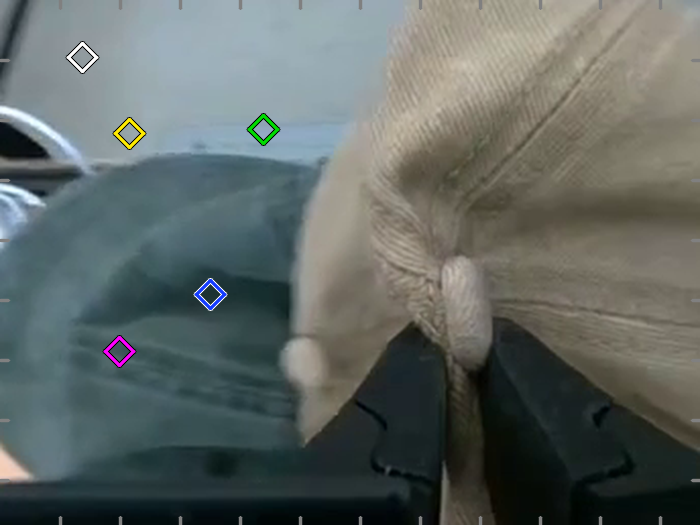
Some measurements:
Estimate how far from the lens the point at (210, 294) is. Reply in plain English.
The depth is 0.21 metres.
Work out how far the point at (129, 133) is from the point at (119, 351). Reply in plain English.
They're about 1.63 metres apart.
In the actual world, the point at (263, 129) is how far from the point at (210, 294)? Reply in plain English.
roughly 1.40 metres
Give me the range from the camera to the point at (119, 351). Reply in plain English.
The point at (119, 351) sits about 0.21 metres away.
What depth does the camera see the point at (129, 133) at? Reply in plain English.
Somewhere near 1.71 metres.
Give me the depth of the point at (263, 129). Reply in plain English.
Maybe 1.56 metres.
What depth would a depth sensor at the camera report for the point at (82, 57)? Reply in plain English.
It's roughly 1.86 metres from the lens.
